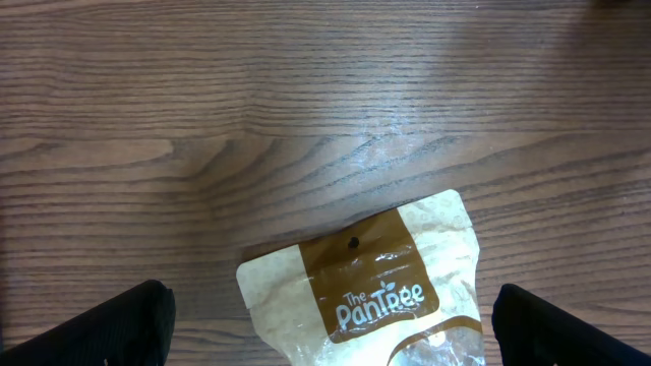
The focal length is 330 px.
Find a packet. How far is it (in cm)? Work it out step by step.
Pixel: (360, 296)
Endpoints: (268, 343), (474, 274)
Size in the image = sqrt((474 - 268)^2 + (343 - 274)^2) = 217 px
Real size ≈ 14.0 cm
Depth = focal length * real size / size in the image = 330 * 14.0 / 217 = 21.3 cm
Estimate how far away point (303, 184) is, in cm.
21.9
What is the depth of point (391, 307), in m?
0.197
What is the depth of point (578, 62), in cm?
21.8
